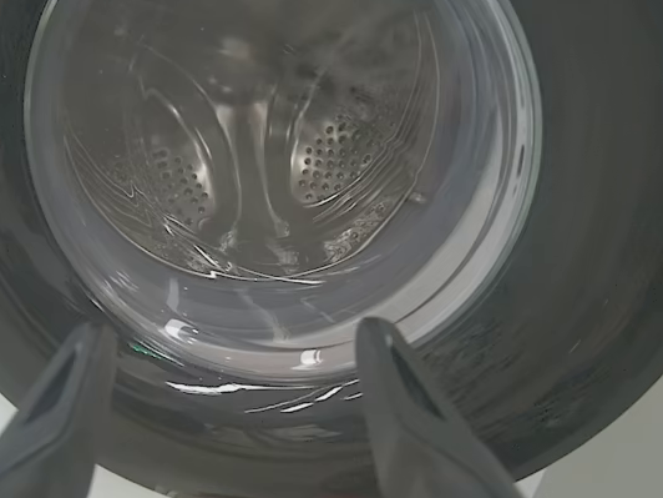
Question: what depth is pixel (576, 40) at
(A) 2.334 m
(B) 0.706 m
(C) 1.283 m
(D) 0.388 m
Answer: (D) 0.388 m

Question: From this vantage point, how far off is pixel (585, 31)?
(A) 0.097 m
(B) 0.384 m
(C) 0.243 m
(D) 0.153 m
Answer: (B) 0.384 m

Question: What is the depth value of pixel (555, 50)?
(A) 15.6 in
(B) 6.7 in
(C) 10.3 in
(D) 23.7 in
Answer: (A) 15.6 in

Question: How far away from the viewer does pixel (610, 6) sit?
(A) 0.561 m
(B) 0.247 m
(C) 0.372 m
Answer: (C) 0.372 m

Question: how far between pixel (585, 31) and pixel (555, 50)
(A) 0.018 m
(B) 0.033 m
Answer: (A) 0.018 m

